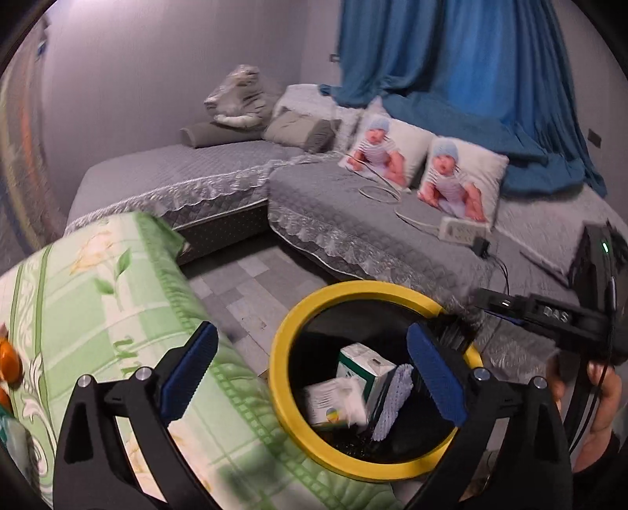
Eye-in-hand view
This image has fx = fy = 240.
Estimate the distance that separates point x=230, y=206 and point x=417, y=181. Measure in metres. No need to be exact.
0.90 metres
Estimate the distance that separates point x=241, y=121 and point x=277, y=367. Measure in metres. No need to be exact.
1.75 metres
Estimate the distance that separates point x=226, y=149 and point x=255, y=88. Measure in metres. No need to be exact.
0.59 metres
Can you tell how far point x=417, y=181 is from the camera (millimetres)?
1096 millimetres
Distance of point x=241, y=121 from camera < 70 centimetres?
no
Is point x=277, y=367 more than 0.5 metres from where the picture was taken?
no
